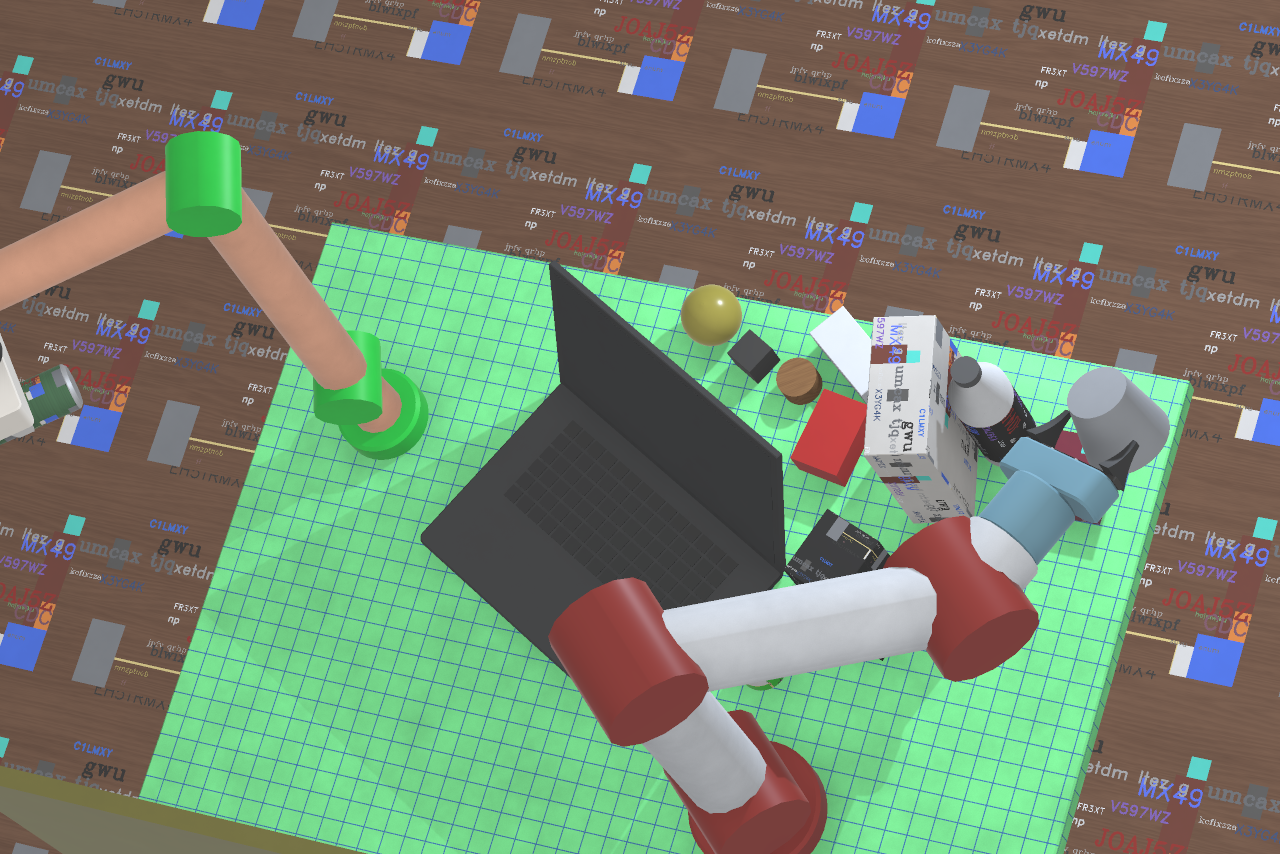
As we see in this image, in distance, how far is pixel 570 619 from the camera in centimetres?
454.8

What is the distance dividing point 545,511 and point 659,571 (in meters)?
0.153

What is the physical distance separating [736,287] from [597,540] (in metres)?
1.011

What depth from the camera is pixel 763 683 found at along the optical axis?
5042 mm

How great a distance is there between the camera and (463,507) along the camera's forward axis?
5234mm

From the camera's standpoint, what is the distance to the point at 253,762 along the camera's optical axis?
521.4 centimetres

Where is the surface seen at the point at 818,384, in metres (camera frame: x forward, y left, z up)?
(5.158, -0.191, 0.046)

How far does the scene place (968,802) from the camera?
4.956 metres

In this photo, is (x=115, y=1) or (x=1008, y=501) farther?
(x=115, y=1)

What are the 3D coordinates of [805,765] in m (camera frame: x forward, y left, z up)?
(4.986, -0.172, -0.351)

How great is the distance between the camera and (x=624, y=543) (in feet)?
16.930

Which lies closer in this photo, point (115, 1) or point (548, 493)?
point (548, 493)

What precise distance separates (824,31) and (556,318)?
46.43 inches

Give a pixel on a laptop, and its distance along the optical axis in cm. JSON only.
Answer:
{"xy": [616, 485], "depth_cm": 518.8}

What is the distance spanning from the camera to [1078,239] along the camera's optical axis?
6.004 m

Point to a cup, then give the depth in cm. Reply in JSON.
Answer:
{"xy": [1116, 417], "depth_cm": 466.2}

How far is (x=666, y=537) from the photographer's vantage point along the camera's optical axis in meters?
5.148

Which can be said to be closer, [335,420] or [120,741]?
[335,420]

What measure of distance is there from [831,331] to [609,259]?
1.076 m
